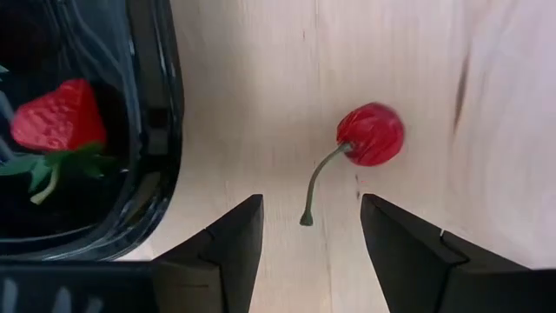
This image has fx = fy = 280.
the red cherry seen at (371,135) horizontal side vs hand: right
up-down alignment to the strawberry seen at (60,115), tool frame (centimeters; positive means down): -3.4
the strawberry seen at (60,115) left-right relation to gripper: left
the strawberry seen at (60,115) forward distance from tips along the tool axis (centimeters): 1.2
